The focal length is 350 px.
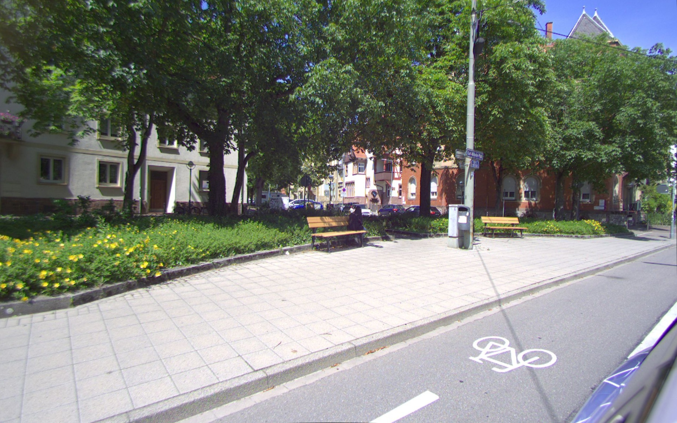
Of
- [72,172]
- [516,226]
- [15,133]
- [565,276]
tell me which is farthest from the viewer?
[72,172]

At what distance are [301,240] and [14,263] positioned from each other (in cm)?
571

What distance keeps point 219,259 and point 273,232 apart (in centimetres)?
211

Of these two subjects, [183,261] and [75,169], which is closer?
[183,261]

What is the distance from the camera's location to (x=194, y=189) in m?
27.3

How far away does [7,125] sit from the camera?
18984mm

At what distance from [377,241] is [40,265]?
838 centimetres

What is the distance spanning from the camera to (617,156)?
1779 centimetres

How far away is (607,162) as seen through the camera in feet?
60.8

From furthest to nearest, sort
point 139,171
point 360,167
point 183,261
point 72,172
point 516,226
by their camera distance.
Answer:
point 360,167 > point 139,171 > point 72,172 > point 516,226 > point 183,261

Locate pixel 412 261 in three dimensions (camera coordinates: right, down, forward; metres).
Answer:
(1.81, 1.20, 8.13)

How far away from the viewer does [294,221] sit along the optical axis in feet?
38.6

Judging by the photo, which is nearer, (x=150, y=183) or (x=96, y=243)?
(x=96, y=243)

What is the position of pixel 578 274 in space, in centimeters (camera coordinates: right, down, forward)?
(543, 144, 778)

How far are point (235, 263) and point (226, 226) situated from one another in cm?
290

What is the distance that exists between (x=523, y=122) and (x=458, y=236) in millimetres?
8701

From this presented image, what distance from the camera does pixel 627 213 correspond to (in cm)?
3235

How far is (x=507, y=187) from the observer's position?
3586 cm

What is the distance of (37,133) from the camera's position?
1684cm

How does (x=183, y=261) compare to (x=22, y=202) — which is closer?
(x=183, y=261)

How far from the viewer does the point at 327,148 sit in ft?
49.9

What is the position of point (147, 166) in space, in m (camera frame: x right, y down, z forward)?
(-13.38, -2.80, 25.16)

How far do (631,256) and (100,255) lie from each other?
14.0 m
